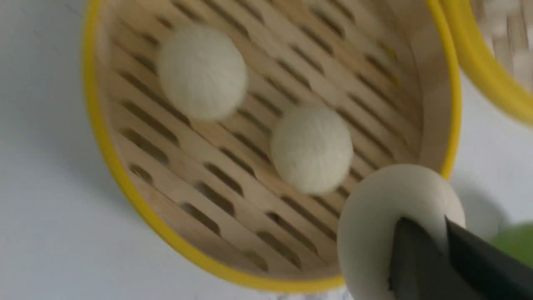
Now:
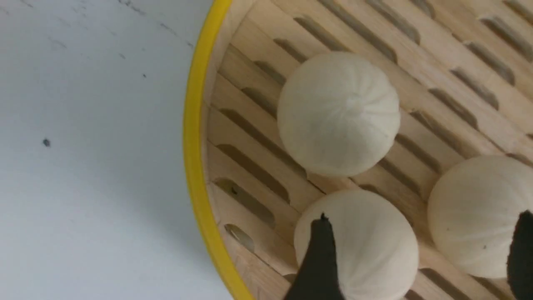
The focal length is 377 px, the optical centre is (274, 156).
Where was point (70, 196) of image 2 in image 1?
out of view
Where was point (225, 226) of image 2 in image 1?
[129, 167]
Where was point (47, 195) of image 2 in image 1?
out of view
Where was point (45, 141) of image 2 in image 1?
out of view
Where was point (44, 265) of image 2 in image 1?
out of view
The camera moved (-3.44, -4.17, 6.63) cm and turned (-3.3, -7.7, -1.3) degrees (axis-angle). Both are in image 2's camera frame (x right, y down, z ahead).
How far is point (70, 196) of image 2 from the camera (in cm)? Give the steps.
Same point in image 1: out of view, so can't triangulate
Depth by eye ~ 21.5 cm
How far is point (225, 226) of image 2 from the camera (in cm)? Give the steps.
Same point in image 1: (129, 167)
Lens distortion: small
Corrected for the turn = (129, 167) rotated by (3.3, 7.7, 1.3) degrees = (185, 143)
Shift in y = 143 - 226 = -83 px
Pixels from centre = 143 - 156 = -13 px
Depth = (focal length * move down - pixels from centre * move ahead) / shift = (377 * (-4.17) - (-13) * 6.63) / (-83) = (-1572.09 - (-86.19)) / (-83) = -1485.9 / (-83) = 17.9 cm
